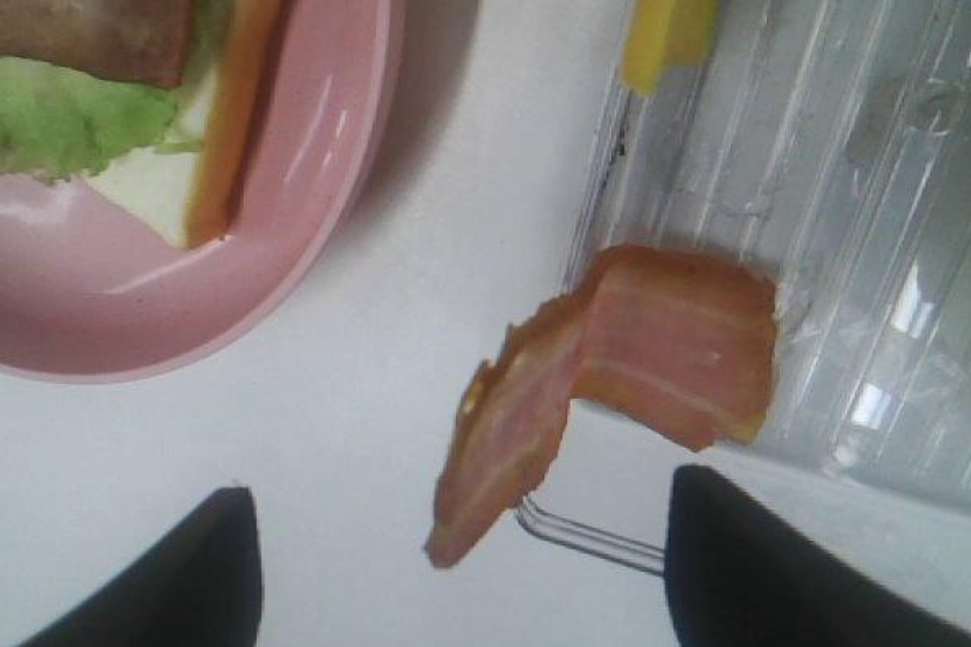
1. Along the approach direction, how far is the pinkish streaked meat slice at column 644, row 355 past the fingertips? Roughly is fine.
8 centimetres
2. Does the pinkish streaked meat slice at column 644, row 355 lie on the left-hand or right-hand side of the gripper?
right
